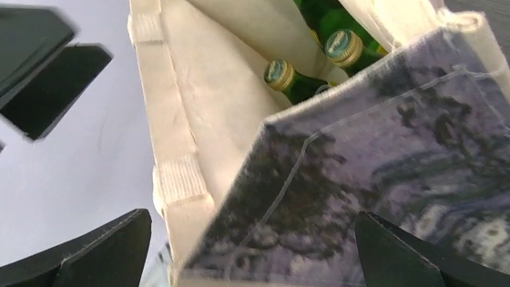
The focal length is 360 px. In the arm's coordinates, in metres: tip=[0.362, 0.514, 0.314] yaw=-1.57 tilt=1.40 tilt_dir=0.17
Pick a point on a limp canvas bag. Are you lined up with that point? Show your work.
Limp canvas bag: pixel (427, 141)
Spot straight below the gripper: (251, 218)
Offset right in the image ~ 0.061 m
Offset up in the image ~ 0.035 m
Image right, in the arm's axes = (cos(yaw), sin(yaw)) = (cos(-1.57), sin(-1.57)) = (0.001, -1.000)
Image up, in the arm's axes = (-sin(yaw), cos(yaw)) = (1.000, 0.001)
Move = offset right * image right + offset up * image up = 0.061 * (0.001, -1.000) + 0.035 * (1.000, 0.001) = (0.035, -0.061) m
Target = tip + move = (0.362, 0.514) + (0.035, -0.061) = (0.397, 0.453) m
Length of the move = sqrt(0.035**2 + (-0.061)**2) = 0.070 m
Lined up (within 0.02 m)? 0.070 >= 0.02, so no
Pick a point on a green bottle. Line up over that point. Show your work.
Green bottle: pixel (346, 52)
Spot straight below the gripper: (251, 218)
Offset right in the image ~ 0.006 m
Offset up in the image ~ 0.163 m
Image right, in the arm's axes = (cos(yaw), sin(yaw)) = (cos(-1.57), sin(-1.57)) = (0.001, -1.000)
Image up, in the arm's axes = (-sin(yaw), cos(yaw)) = (1.000, 0.001)
Move = offset right * image right + offset up * image up = 0.006 * (0.001, -1.000) + 0.163 * (1.000, 0.001) = (0.163, -0.006) m
Target = tip + move = (0.362, 0.514) + (0.163, -0.006) = (0.525, 0.508) m
Length of the move = sqrt(0.163**2 + (-0.006)**2) = 0.163 m
Lined up before moving (within 0.02 m)? 0.163 >= 0.02, so no
